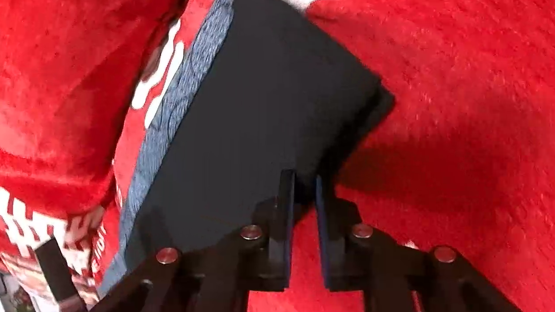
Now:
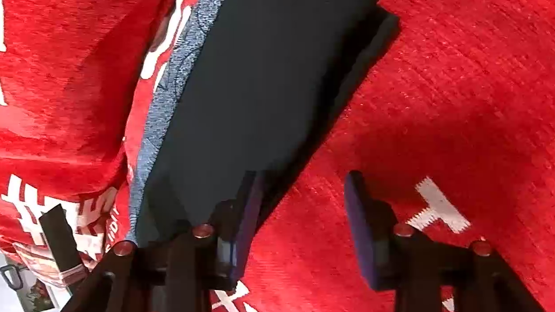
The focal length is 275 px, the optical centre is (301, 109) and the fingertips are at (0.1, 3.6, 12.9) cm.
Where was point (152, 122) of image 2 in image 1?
[144, 159]
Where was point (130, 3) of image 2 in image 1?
[122, 34]
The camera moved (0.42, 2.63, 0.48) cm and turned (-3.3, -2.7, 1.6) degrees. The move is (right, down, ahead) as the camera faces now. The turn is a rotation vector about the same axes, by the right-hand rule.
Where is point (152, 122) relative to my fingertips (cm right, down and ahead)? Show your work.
Match in image 1: (144, 159)
Lens distortion: too large to triangulate
Estimated depth ≈ 24.3 cm
Right of the camera ≈ -14.8 cm
Down from the camera ≈ 1.2 cm
From the fingertips = (right, down, depth) - fingertips = (-14.8, 1.2, 24.3) - (0.1, 3.6, 12.9) = (-14.9, -2.4, 11.4) cm
Would the fingertips close on that exact spot? no
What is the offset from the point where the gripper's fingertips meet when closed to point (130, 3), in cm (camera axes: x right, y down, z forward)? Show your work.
Match in image 1: (122, 34)
Lens distortion: too large to triangulate
Estimated depth ≈ 23.9 cm
Right of the camera ≈ -18.6 cm
Down from the camera ≈ -11.6 cm
From the fingertips = (right, down, depth) - fingertips = (-18.6, -11.6, 23.9) - (0.1, 3.6, 12.9) = (-18.7, -15.2, 11.0) cm
Would the fingertips close on that exact spot? no
